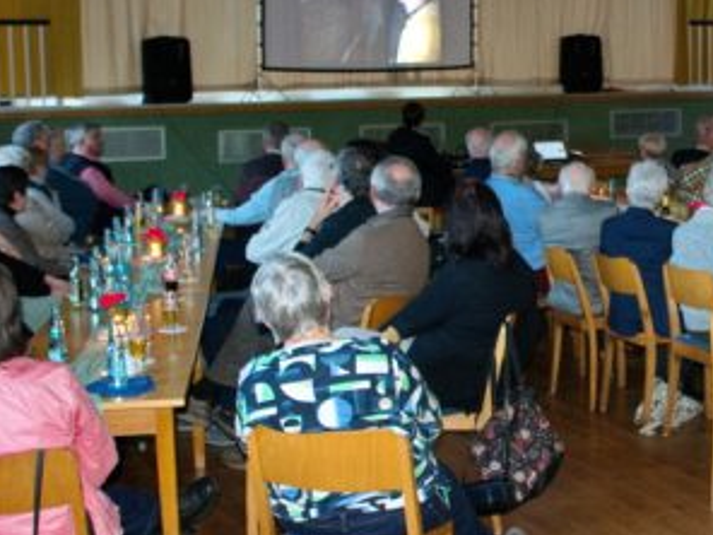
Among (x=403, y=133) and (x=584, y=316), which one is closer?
(x=584, y=316)

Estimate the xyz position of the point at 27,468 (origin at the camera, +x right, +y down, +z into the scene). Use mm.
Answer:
(-785, 482, 3437)

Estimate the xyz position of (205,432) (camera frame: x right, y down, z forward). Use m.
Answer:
(-0.65, 0.72, 6.15)

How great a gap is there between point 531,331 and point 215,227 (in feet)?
10.3

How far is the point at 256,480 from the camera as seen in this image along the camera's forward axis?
364 centimetres

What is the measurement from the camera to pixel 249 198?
8.33 m

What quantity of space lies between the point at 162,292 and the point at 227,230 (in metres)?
3.71

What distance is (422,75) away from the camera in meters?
14.6

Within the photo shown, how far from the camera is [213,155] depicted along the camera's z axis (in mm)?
13021

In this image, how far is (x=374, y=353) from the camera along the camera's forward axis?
11.8ft

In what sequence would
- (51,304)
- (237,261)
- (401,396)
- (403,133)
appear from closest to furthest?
(401,396), (51,304), (237,261), (403,133)

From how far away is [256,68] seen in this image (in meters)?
14.0

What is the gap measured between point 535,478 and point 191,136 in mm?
9198

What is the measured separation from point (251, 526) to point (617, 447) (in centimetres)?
216

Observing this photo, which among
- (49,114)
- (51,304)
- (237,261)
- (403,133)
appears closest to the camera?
(51,304)

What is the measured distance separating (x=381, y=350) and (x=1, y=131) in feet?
30.1

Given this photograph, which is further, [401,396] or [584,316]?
[584,316]

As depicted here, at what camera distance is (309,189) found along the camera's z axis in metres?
6.65

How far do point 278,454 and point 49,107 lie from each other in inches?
382

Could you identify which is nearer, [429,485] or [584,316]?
[429,485]

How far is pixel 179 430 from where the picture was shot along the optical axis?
6.39 meters

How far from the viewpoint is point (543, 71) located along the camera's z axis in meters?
15.1

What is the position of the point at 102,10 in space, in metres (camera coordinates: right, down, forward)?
(-2.44, -2.49, 13.40)
